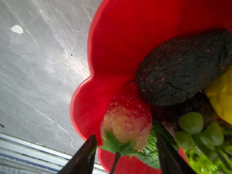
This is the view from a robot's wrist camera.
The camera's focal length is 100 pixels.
Estimate the camera's range to the plate at (116, 45).
=> 85 mm.
Estimate the camera's range to pixel (226, 134).
=> 94 mm.
Estimate the camera's range to pixel (30, 164).
=> 244 mm.
Estimate the camera's range to pixel (79, 114).
=> 106 mm.
Estimate the camera's range to pixel (45, 76).
=> 146 mm.
